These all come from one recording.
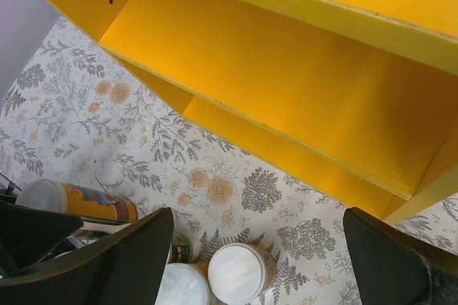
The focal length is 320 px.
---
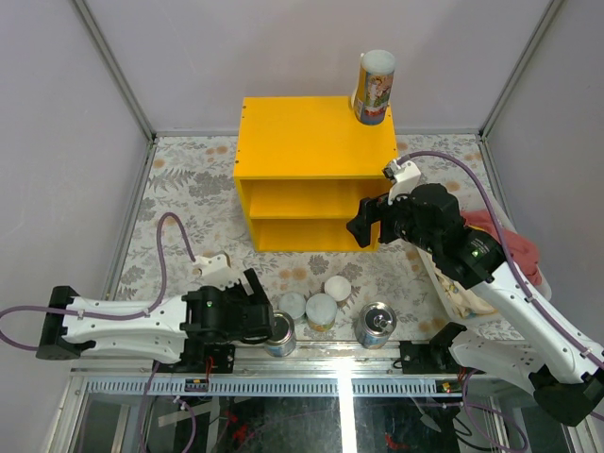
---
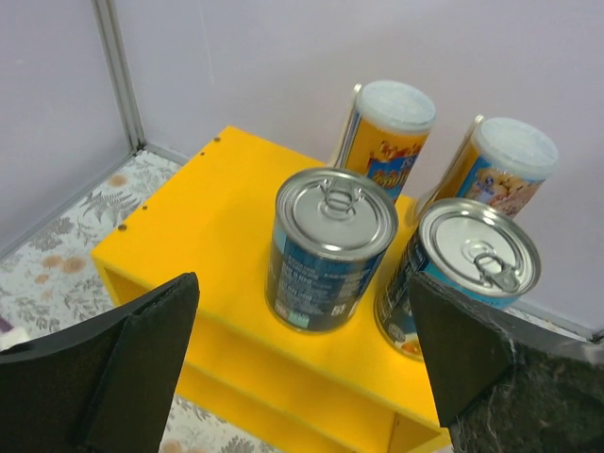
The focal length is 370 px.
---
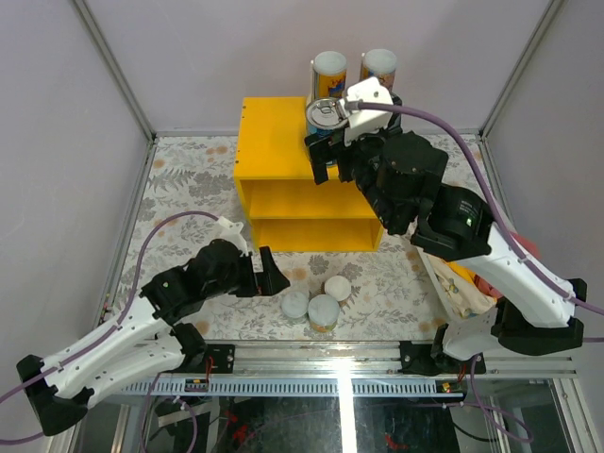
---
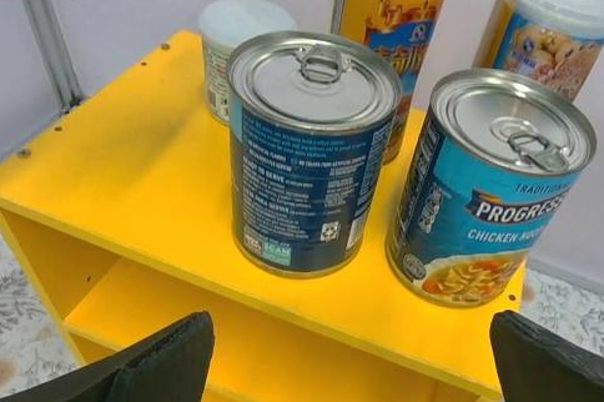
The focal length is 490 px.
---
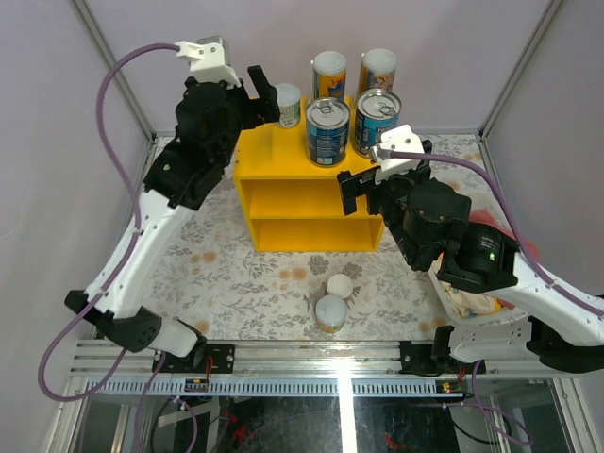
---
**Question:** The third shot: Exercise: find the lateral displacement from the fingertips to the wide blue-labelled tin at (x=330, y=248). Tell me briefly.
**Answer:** For the wide blue-labelled tin at (x=330, y=248): 1.7 cm right.

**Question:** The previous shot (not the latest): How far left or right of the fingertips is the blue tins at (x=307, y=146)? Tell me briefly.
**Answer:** Roughly 2.1 cm left.

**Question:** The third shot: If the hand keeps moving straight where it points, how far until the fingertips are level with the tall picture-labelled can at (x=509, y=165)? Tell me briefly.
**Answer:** About 13.0 cm along the axis.

